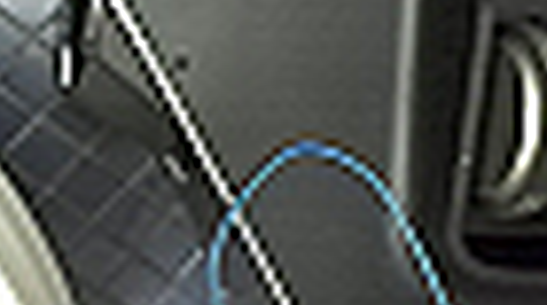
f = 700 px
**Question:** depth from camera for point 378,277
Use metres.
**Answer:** 0.473 m.

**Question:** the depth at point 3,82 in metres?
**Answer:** 0.699 m.

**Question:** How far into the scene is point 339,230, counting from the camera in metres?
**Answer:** 0.463 m.

